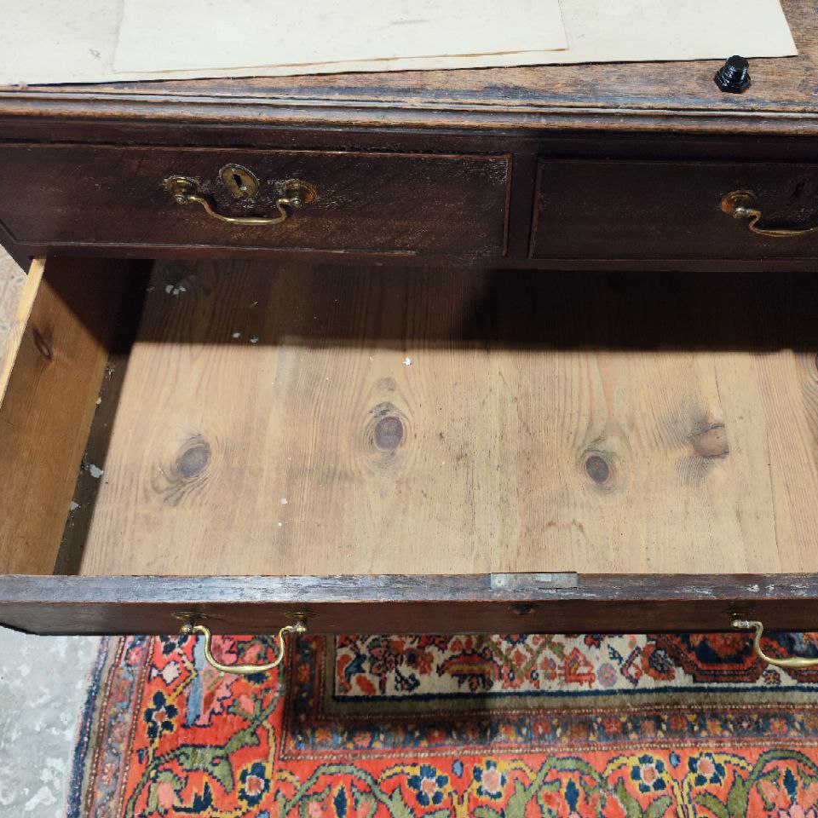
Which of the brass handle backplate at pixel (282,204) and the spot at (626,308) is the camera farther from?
The spot at (626,308).
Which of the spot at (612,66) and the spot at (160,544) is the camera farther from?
The spot at (160,544).
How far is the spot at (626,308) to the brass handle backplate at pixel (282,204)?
41.6cm.
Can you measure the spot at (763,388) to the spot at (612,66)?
40.3cm.
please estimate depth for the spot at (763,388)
104.7cm.
